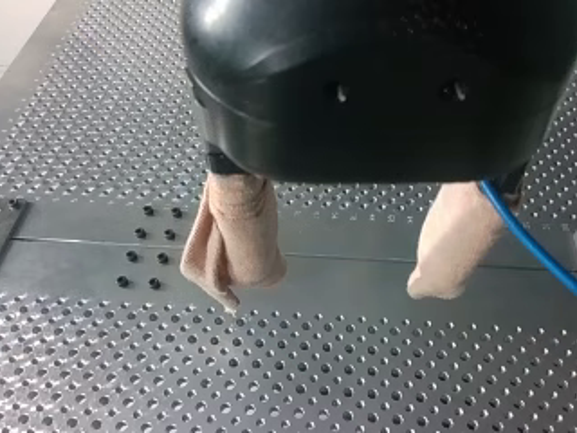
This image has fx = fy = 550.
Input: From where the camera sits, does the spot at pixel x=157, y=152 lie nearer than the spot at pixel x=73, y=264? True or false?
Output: false
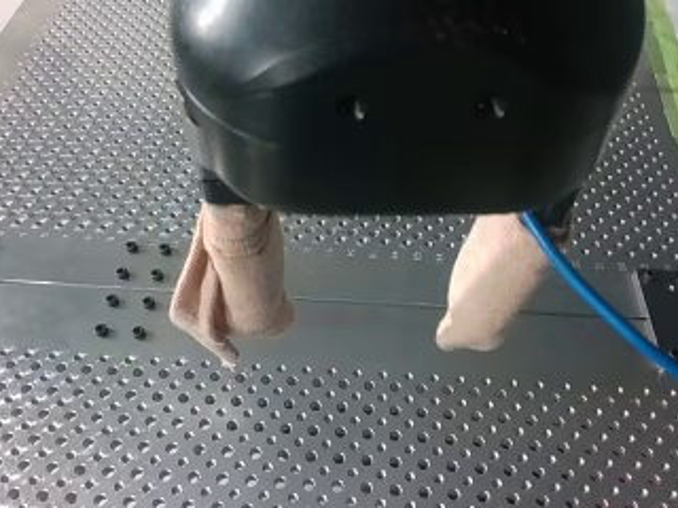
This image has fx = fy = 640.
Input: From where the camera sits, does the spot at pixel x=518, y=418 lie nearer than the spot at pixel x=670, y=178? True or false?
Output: true
